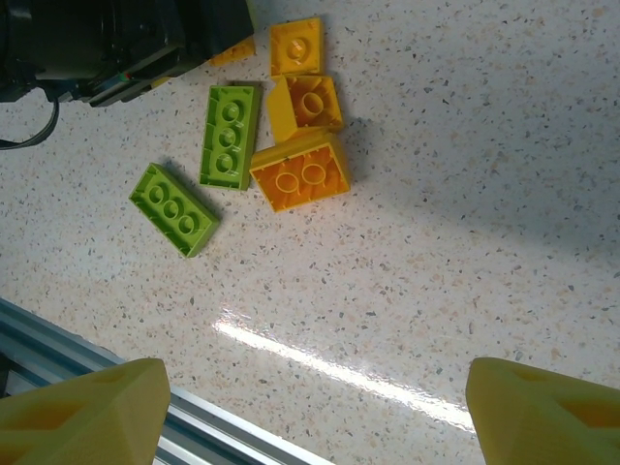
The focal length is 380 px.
[request] Identify whether the end effector should move up or down in the wrist image to point at the loose legos at <291, 144>.
a) up b) down
[reply] a) up
[request] What is the remaining forward travel for the fingers to reach the loose legos at <291, 144>?
a) 2.9 inches b) 5.4 inches c) 10.3 inches d) 1.5 inches
[reply] b) 5.4 inches
[request] Which direction and how far sideways to align the fingertips with the loose legos at <291, 144>?
[reply] Left 0.5 inches
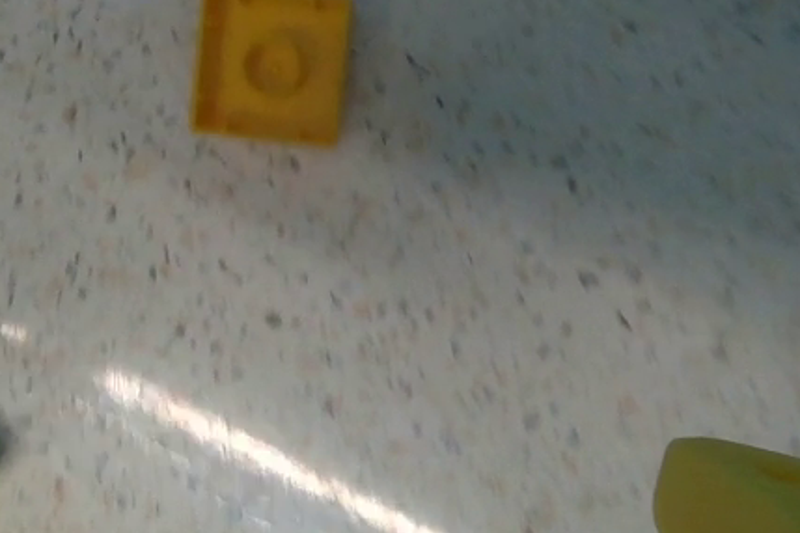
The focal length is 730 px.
[request] Identify whether the end effector should move up or down in the wrist image to point at the square orange brick at <271, 62>.
a) up b) down
[reply] a) up
[request] What is the remaining forward travel for the fingers to reach the square orange brick at <271, 62>?
a) 1.9 inches b) 3.2 inches c) 5.5 inches
[reply] b) 3.2 inches
[request] Which direction and how far sideways to align the fingertips with the square orange brick at <271, 62>?
[reply] Left 0.4 inches
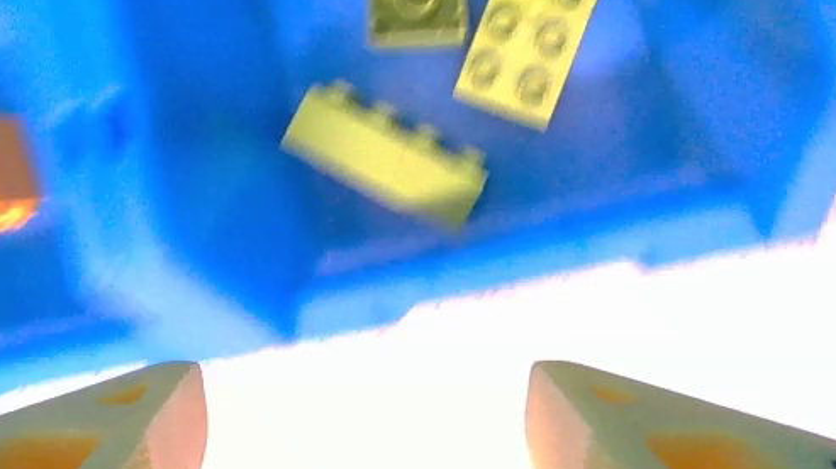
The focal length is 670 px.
[request] What is the remaining forward travel for the fingers to reach the shallow blue plastic bin at <540, 242>?
a) 1.7 inches b) 6.0 inches c) 11.3 inches d) 3.2 inches
[reply] d) 3.2 inches
[request] Which direction and how far sideways to align the fingertips with the shallow blue plastic bin at <540, 242>?
a) right 1.9 inches b) left 1.9 inches
[reply] a) right 1.9 inches
